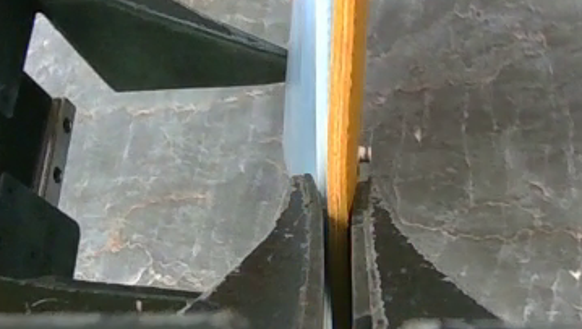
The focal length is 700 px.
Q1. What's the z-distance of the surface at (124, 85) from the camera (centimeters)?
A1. Its depth is about 27cm.

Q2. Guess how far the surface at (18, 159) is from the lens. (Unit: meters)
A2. Roughly 0.24m.

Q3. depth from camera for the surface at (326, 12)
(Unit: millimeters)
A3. The depth is 110mm.

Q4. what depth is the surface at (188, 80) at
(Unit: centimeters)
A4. It's about 27cm away.

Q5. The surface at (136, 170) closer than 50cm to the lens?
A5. yes

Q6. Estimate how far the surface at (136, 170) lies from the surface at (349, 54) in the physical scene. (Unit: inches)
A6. Around 11in, point to point.

